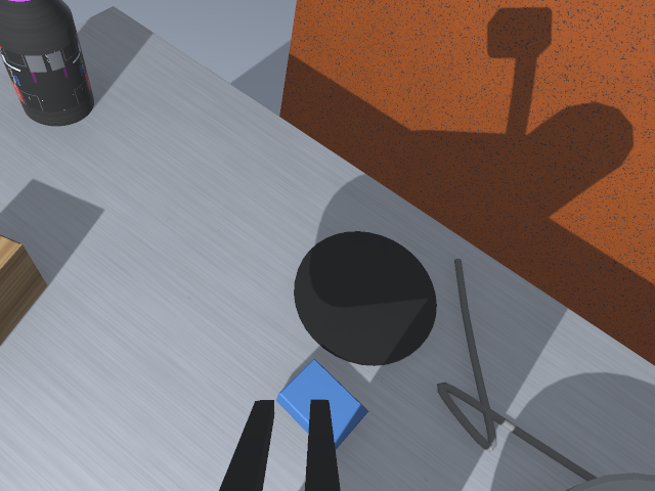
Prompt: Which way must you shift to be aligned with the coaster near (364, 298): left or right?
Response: right

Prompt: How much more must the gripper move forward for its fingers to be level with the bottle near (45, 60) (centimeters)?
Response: about 19.9 cm

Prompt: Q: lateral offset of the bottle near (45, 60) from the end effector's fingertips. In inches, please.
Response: left: 6.9 in

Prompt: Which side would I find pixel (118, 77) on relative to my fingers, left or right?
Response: left

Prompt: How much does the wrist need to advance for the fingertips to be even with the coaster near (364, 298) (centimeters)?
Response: about 17.7 cm

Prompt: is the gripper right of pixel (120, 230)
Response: yes

